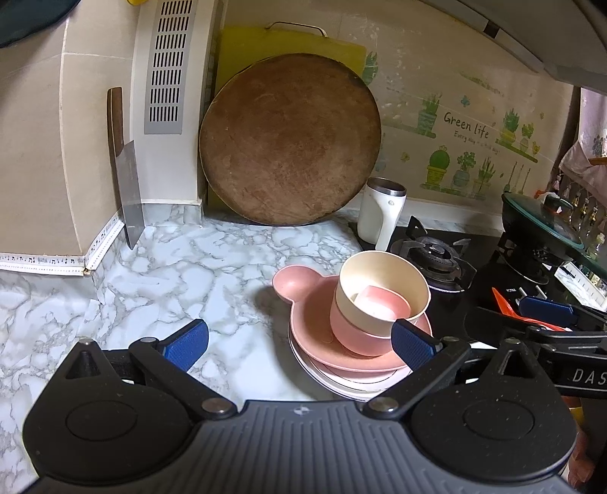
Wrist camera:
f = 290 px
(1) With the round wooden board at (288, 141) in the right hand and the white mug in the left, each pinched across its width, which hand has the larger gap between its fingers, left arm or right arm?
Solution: right arm
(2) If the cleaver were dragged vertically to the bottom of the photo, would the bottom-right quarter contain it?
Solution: no
